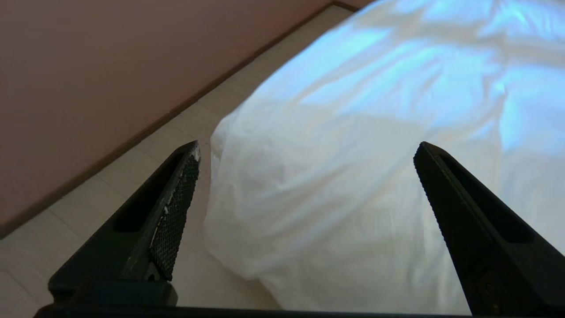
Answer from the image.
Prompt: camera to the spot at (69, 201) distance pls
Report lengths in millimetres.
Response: 1083 millimeters

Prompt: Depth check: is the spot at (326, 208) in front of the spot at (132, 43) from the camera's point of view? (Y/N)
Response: Y

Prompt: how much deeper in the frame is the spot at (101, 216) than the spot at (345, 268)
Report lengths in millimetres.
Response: 480 millimeters

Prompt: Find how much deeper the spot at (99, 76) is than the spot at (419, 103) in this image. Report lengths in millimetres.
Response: 328 millimeters

